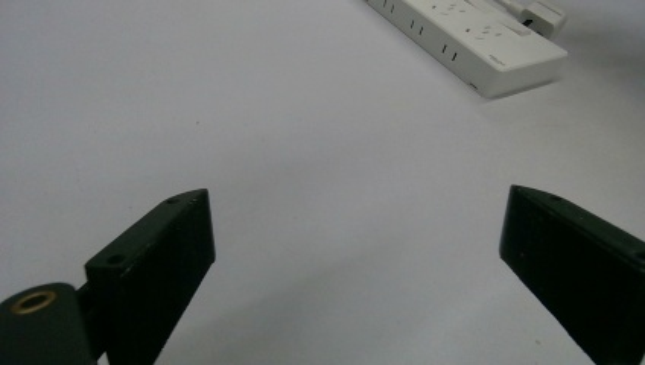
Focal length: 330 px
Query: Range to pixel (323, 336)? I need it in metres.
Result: 0.133 m.
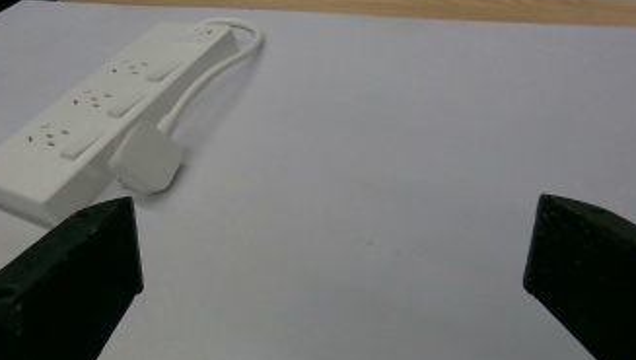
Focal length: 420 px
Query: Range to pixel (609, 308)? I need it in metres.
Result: 0.078 m.
